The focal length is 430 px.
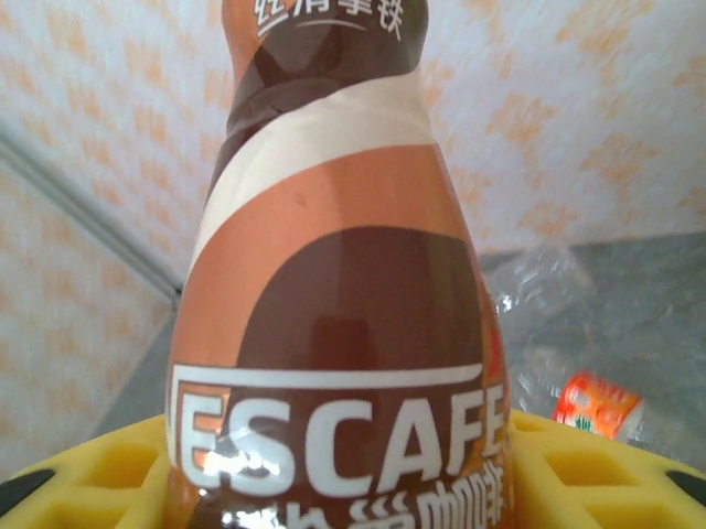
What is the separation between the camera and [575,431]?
7.6cm

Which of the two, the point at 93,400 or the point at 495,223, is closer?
the point at 495,223

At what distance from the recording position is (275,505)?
54 mm

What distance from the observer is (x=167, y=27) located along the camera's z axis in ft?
1.406

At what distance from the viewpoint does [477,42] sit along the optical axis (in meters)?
0.346

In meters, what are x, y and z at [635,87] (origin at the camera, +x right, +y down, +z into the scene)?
(0.217, -0.135, 0.333)

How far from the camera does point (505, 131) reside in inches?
15.64

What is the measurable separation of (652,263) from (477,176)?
0.606 feet

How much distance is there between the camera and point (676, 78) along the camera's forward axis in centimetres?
32.0

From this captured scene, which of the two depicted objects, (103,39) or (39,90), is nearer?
(103,39)

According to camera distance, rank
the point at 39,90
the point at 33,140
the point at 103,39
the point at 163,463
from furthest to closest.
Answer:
1. the point at 33,140
2. the point at 39,90
3. the point at 103,39
4. the point at 163,463

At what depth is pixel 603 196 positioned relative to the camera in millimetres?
413

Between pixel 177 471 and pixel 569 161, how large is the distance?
0.422m

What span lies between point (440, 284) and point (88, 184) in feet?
2.615

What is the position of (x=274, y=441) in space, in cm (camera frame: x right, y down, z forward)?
(-1.1, 2.3, 5.4)

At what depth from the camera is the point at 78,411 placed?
723 mm
